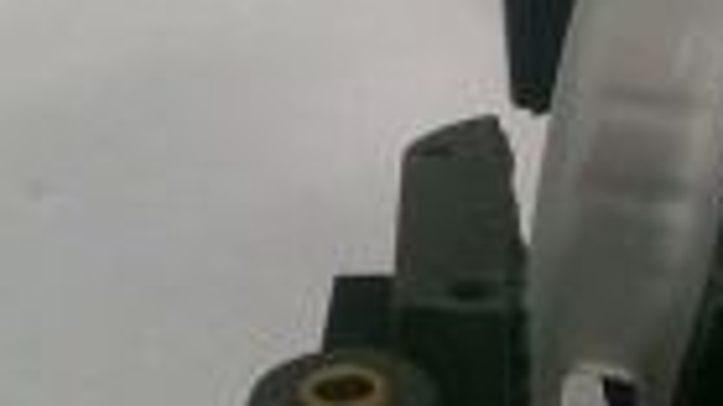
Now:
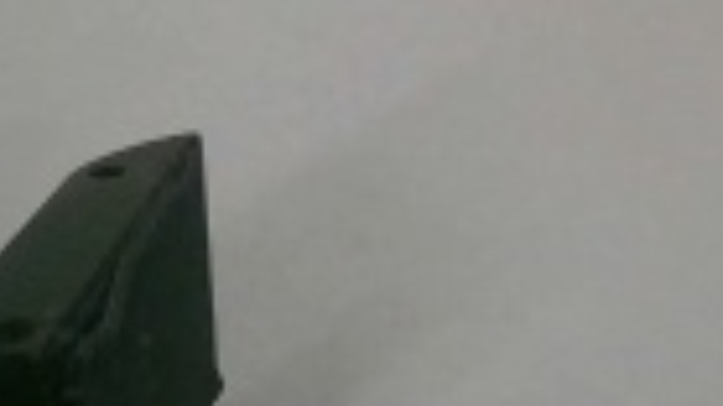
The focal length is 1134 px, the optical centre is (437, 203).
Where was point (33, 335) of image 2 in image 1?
on the gripper
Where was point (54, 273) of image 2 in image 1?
on the gripper
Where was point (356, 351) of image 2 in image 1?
out of view
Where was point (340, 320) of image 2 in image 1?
out of view
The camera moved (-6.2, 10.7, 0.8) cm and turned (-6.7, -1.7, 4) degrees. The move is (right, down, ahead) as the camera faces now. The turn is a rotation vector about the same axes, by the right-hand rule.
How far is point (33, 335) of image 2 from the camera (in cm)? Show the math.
Match in image 1: it moves with the camera, so can't triangulate
Depth ≈ 7.0 cm
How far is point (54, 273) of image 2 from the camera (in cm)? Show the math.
Match in image 1: it moves with the camera, so can't triangulate
Depth ≈ 7.7 cm
